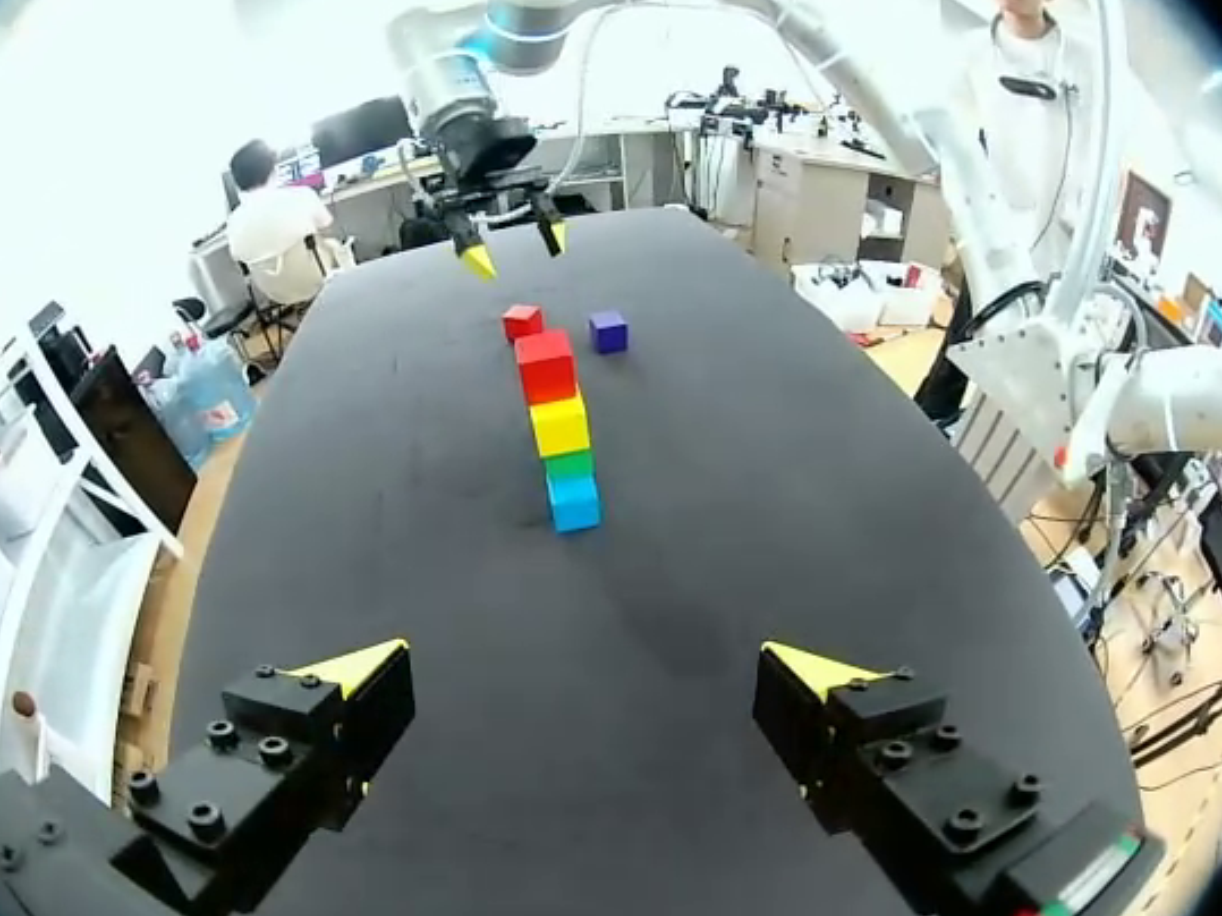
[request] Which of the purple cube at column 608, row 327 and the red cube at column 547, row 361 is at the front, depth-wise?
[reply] The red cube.
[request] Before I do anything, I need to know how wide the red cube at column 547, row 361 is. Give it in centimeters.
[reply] 3.2 cm.
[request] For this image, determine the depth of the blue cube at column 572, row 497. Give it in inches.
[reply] 12.0 in.
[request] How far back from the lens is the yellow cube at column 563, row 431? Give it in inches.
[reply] 10.9 in.
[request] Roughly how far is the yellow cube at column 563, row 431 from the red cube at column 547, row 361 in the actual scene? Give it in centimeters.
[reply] 4.2 cm.
